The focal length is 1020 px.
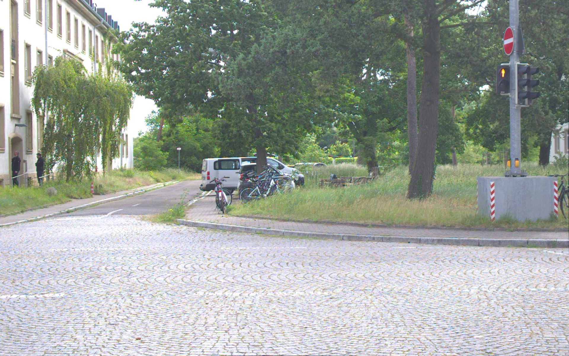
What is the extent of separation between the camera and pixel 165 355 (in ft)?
25.9

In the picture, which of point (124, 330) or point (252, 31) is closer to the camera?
point (124, 330)

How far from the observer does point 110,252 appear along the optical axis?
16821 mm

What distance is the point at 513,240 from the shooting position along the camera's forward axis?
19063mm

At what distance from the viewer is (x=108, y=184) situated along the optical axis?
52.9 metres

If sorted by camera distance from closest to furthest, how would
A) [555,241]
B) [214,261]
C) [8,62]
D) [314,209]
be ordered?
[214,261], [555,241], [314,209], [8,62]

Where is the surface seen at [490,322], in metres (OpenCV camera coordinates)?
(1.95, 1.38, 9.53)

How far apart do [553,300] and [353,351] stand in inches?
141

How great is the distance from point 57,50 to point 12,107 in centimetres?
1109

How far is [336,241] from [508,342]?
1141cm

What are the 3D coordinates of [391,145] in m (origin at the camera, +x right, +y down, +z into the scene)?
(6.64, -1.74, 61.66)

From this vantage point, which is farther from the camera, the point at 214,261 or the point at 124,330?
the point at 214,261

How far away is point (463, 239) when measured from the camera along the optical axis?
19.5 m

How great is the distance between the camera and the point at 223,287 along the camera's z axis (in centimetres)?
1213

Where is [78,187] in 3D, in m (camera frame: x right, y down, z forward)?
(-9.08, 0.56, 45.09)

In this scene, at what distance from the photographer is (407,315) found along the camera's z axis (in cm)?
1007

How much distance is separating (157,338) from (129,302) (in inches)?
91.1

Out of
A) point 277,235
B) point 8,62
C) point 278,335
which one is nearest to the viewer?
point 278,335

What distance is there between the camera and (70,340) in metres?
8.70

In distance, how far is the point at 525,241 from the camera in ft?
62.2

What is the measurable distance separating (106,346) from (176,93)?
105 ft

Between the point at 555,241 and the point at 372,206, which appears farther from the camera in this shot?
the point at 372,206

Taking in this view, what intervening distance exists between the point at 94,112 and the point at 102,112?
136 cm
